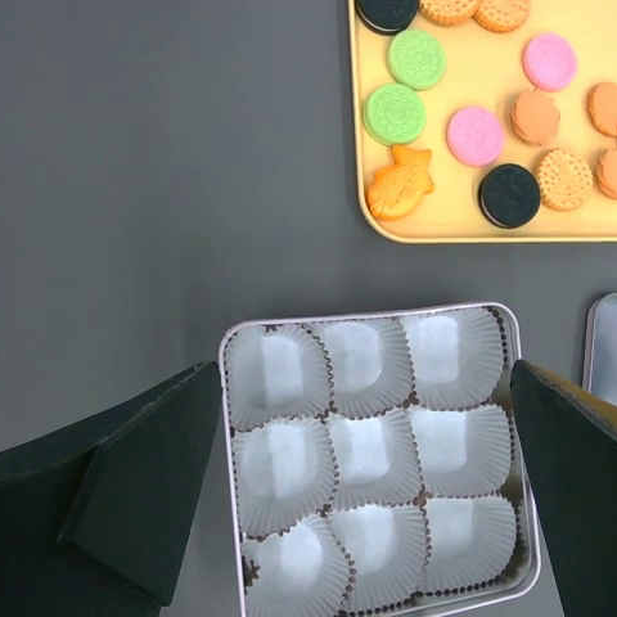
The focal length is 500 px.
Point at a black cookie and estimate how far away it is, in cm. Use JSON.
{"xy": [510, 192], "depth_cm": 36.2}
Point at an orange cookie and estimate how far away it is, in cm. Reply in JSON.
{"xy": [609, 102], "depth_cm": 39.1}
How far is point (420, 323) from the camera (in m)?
0.34
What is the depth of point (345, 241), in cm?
34.7
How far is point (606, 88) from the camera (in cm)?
39.1
